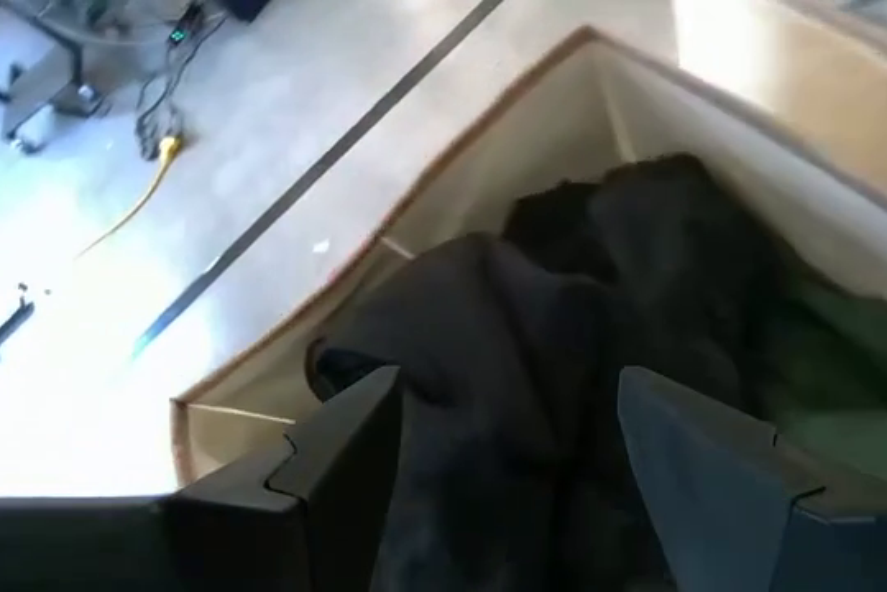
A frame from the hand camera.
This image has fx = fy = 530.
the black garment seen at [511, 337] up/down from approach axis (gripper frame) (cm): 2.9 down
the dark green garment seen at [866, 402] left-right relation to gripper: right
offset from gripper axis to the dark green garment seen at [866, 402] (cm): 14.6 right, 5.4 down
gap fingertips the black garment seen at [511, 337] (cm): 9.8
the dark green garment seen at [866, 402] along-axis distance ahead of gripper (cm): 8.6
